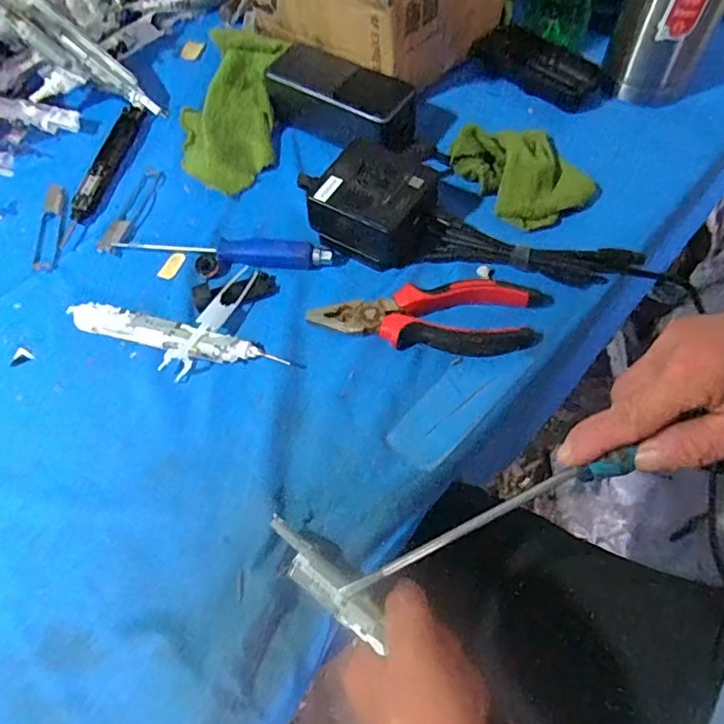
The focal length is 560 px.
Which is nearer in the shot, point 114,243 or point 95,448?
point 95,448

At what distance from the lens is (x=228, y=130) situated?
50.2cm

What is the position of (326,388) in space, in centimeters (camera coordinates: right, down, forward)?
(-2.5, 1.8, 39.3)

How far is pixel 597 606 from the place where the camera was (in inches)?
18.44

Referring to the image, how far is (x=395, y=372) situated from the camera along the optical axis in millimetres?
397

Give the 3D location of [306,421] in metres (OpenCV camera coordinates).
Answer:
(-0.037, 0.040, 0.380)

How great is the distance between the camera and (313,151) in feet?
1.65

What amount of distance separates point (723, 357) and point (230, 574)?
0.929 feet

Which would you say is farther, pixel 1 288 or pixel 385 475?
pixel 1 288

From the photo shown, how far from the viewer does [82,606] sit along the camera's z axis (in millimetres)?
332

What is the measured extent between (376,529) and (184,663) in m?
0.13

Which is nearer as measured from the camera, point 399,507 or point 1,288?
point 399,507

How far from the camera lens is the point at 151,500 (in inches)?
14.26

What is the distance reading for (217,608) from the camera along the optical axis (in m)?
0.32

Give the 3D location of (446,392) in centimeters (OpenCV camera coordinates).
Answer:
(5.8, 2.1, 38.5)

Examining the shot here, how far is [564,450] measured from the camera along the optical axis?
29.7 cm

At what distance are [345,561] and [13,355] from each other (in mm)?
290

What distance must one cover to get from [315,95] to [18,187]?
279 mm

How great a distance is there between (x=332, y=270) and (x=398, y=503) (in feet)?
0.62

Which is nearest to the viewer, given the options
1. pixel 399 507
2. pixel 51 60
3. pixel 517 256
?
pixel 399 507

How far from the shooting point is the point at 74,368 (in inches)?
16.15

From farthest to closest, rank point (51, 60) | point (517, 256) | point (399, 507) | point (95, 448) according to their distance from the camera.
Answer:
point (51, 60) > point (517, 256) > point (95, 448) > point (399, 507)

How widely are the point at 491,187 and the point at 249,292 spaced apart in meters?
0.21
